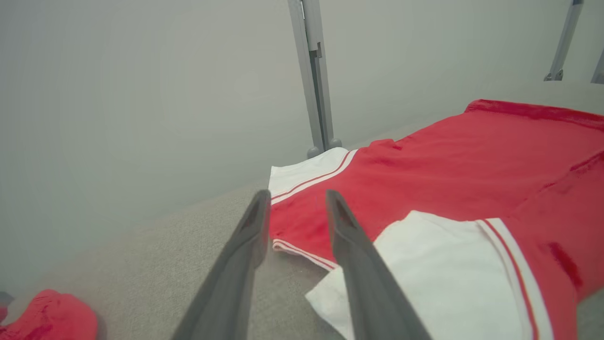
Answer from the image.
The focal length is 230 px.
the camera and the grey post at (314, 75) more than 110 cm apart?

no

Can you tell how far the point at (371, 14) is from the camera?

56 cm

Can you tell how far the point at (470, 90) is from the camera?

78 cm

